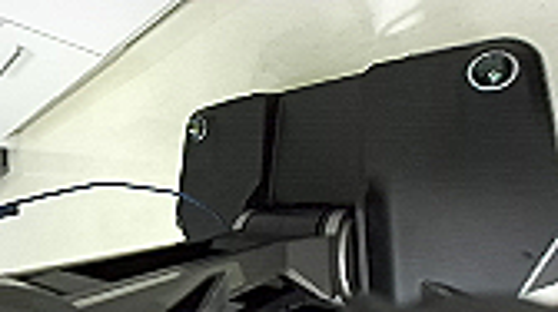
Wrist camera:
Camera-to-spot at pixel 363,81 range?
48.5 cm.
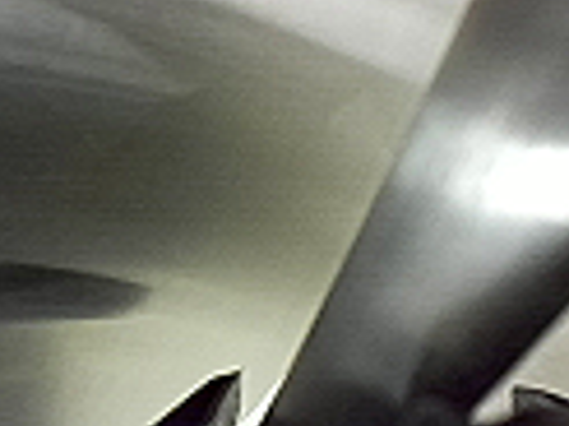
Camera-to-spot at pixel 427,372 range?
8.6 cm.
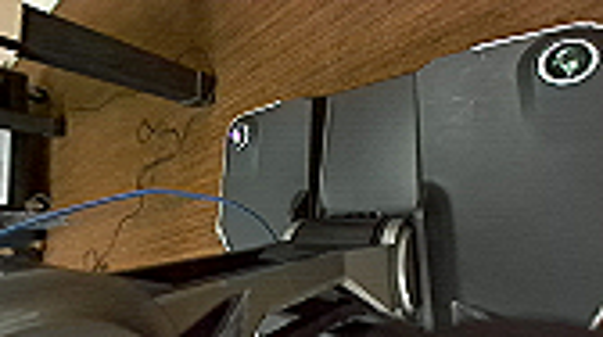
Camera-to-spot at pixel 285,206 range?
59.5 cm.
